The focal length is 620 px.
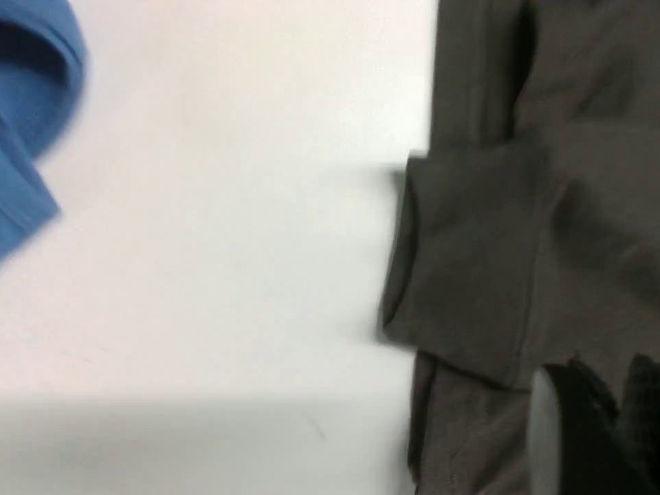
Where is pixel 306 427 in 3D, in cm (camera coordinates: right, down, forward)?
(-1.0, 7.6, 26.1)

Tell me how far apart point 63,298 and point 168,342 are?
0.044m

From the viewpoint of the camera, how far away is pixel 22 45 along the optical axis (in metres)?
0.245

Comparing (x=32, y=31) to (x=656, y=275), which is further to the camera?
(x=656, y=275)

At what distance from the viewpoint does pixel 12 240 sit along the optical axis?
0.813 ft

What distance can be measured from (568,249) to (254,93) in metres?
0.156

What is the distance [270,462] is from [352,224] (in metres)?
0.105

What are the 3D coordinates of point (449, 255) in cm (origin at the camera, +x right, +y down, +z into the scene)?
(5.3, 0.3, 26.9)

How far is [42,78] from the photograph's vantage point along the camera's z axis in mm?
253

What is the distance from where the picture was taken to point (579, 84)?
281mm

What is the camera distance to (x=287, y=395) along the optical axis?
261mm

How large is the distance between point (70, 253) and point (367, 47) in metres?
0.153

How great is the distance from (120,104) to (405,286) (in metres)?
0.142

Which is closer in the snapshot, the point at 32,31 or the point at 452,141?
the point at 32,31

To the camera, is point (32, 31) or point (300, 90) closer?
point (32, 31)

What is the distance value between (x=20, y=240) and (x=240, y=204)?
3.31 inches

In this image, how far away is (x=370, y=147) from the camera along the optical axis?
0.273 m

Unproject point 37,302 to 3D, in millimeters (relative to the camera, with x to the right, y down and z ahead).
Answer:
(-115, 22, 256)

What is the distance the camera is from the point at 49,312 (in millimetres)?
256

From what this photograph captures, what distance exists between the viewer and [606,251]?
27.6 cm

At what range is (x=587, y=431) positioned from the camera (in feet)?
0.293
